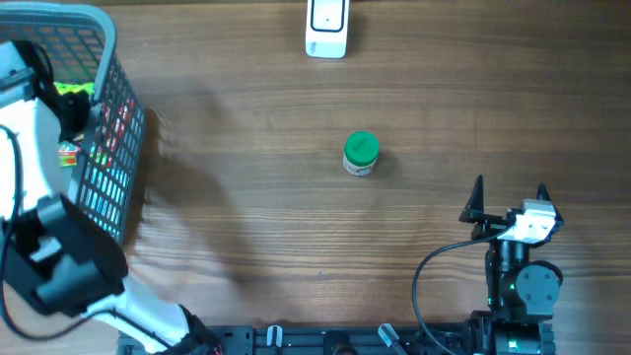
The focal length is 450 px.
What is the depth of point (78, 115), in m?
0.747
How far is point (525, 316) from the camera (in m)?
0.574
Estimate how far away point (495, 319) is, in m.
0.647
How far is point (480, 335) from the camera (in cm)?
64.9
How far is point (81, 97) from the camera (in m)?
0.774
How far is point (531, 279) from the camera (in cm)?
58.8
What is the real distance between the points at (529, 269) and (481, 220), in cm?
11.6
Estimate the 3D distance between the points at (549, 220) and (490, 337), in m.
0.199
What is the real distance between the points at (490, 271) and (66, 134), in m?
0.704
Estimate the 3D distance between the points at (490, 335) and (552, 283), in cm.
11.9
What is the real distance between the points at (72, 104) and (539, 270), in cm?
75.5
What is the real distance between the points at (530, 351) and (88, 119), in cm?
76.9
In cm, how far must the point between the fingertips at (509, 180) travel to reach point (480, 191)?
6.2
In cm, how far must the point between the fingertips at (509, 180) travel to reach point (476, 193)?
7.1
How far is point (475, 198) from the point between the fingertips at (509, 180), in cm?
7.9
